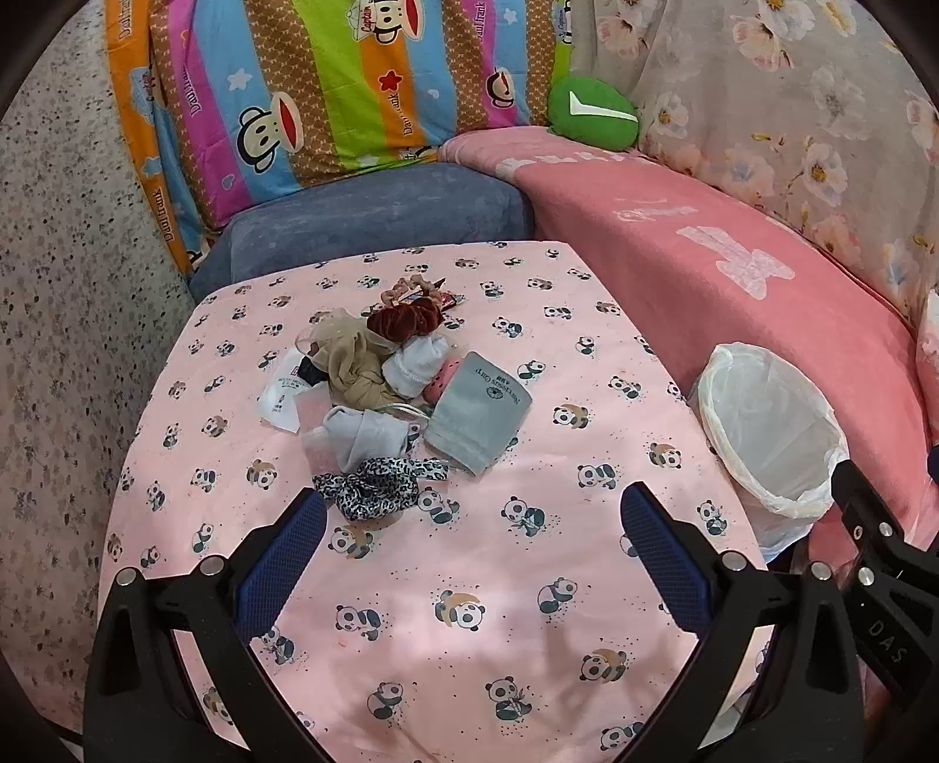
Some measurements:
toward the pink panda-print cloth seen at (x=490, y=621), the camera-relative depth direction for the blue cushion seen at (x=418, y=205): closer
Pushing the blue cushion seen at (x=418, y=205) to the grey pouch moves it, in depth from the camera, closer
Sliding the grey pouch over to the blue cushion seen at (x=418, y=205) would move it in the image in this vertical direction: up.
